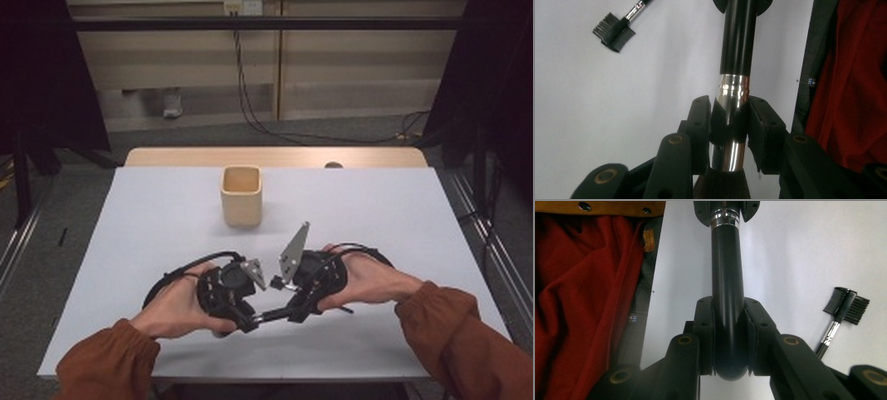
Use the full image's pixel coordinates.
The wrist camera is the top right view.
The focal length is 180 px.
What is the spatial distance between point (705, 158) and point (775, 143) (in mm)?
30

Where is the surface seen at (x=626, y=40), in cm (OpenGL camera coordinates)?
(-7.3, 5.1, -15.4)

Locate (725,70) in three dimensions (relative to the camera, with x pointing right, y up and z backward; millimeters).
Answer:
(7, 15, -89)

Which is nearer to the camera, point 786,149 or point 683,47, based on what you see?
point 786,149

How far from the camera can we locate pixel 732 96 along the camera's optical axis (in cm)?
8.9

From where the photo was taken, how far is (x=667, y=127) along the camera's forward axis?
0.153m

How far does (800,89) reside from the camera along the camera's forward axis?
0.780ft

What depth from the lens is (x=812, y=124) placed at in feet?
0.744

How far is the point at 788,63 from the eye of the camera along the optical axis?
6.80 inches

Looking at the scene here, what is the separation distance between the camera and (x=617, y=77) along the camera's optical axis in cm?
15.1

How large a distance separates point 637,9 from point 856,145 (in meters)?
0.281

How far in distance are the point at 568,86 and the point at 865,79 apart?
1.009ft

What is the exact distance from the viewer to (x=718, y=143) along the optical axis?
9.2cm

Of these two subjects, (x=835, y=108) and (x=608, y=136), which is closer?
(x=608, y=136)

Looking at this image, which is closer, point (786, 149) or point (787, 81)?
point (786, 149)

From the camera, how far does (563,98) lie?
0.471 ft

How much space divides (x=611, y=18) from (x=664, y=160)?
0.144 m
